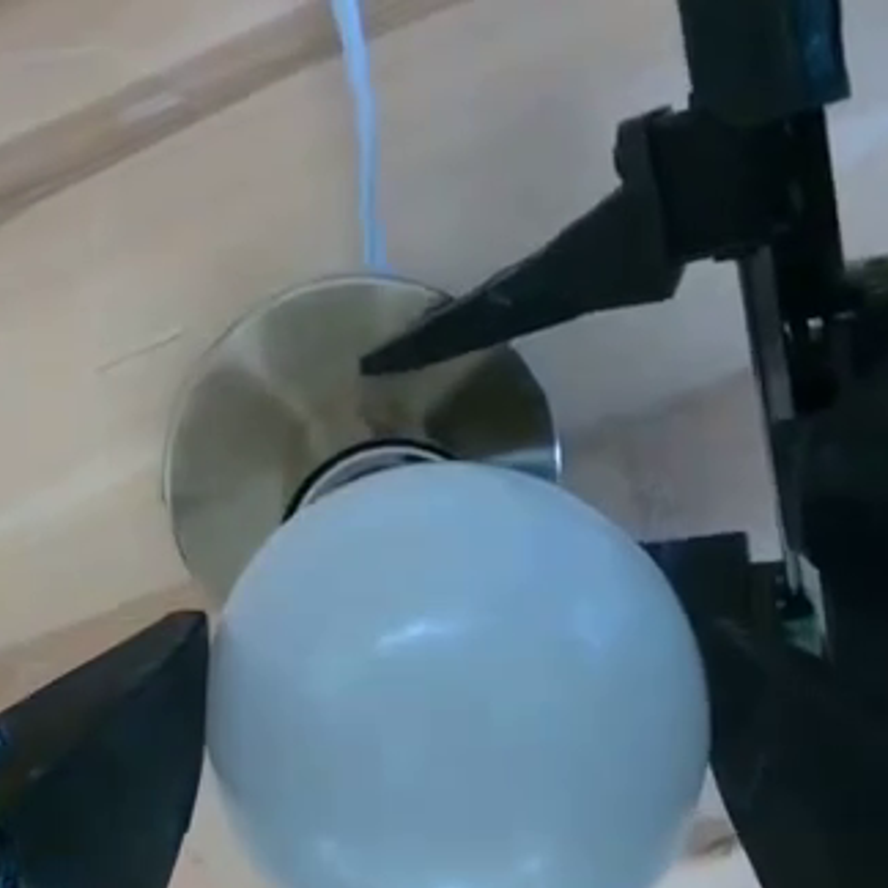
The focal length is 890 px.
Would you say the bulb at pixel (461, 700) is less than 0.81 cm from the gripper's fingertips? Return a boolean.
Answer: False
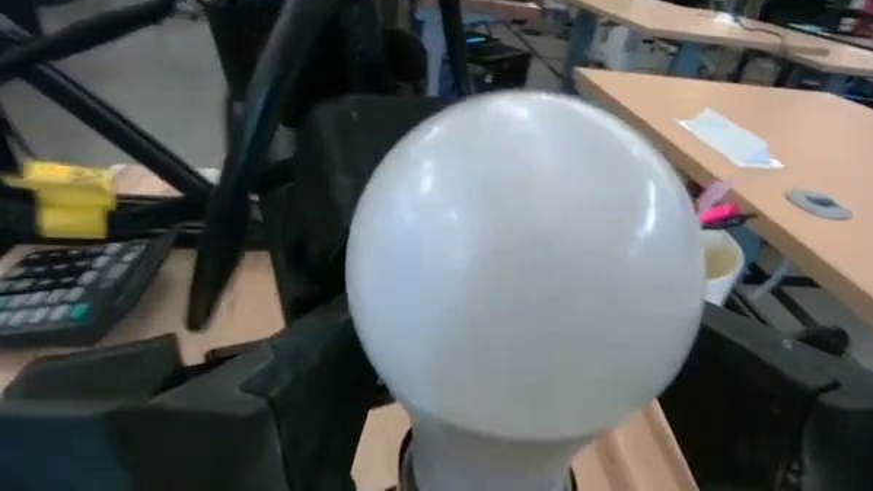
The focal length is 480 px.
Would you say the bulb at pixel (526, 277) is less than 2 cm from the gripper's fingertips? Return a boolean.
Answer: False
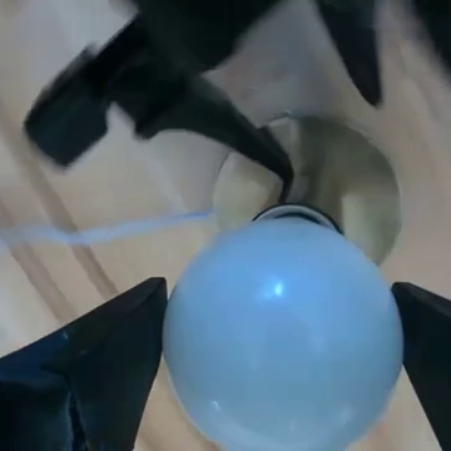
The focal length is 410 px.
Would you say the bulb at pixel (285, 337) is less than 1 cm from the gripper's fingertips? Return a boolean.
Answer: False
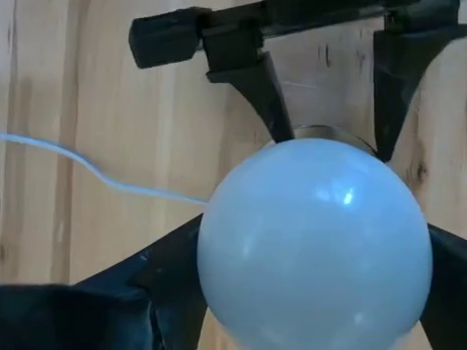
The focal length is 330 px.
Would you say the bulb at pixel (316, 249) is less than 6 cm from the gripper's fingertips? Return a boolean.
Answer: True
